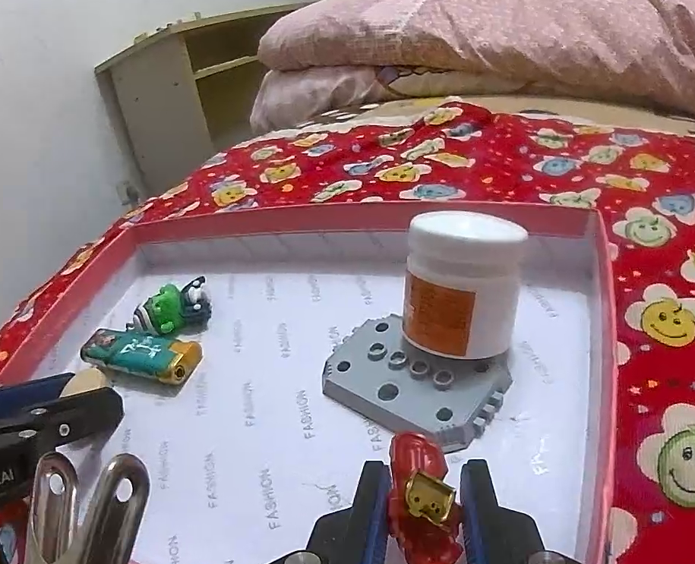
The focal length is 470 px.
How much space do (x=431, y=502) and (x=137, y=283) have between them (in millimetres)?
257

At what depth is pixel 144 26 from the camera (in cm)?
137.8

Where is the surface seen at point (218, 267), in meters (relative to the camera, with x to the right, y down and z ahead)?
(-0.077, -0.010, 0.271)

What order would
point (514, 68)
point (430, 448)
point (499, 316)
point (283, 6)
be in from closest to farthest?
point (430, 448)
point (499, 316)
point (514, 68)
point (283, 6)

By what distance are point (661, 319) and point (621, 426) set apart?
63 millimetres

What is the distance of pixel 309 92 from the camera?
75.9cm

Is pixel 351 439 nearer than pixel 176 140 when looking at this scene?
Yes

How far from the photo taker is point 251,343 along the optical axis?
20.9 centimetres

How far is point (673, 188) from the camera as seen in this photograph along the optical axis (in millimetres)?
255

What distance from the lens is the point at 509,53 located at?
572mm

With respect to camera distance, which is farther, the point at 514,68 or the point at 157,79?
the point at 157,79

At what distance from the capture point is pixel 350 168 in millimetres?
381

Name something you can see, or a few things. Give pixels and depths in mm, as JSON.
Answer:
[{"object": "red figurine", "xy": [423, 506], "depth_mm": 99}, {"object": "grey plate", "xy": [414, 389], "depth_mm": 155}]

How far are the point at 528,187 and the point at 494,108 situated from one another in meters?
0.31

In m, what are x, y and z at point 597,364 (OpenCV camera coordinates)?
(0.083, 0.026, 0.138)

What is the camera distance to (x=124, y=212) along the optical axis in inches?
57.65

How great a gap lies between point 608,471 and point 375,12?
77.2cm

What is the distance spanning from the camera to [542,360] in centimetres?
15.7
